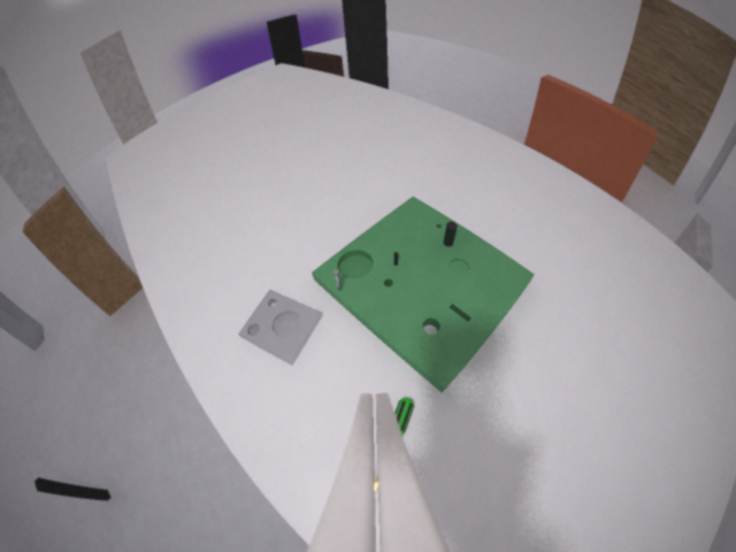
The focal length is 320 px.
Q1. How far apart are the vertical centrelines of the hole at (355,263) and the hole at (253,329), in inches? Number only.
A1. 6.1

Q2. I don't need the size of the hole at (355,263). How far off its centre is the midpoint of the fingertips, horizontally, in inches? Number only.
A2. 9.2

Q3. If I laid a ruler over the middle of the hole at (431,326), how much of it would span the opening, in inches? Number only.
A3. 0.8

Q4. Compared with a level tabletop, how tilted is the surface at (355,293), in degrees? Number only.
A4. 0

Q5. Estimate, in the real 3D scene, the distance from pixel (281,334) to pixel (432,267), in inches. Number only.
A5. 8.2

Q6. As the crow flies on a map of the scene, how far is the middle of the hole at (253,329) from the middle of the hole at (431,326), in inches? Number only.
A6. 8.4

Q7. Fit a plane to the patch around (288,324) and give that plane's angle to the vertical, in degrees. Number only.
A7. 90

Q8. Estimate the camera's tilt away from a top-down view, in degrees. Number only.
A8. 35

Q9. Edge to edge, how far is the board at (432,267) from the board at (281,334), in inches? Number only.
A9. 1.0

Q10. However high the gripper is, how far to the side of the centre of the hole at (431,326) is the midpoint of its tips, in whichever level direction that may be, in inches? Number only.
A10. 6.0

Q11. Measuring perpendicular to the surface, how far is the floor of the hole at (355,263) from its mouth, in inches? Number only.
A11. 0.5

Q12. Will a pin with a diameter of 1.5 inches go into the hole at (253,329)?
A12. Nope

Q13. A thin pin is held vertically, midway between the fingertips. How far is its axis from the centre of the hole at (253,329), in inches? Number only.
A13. 8.3

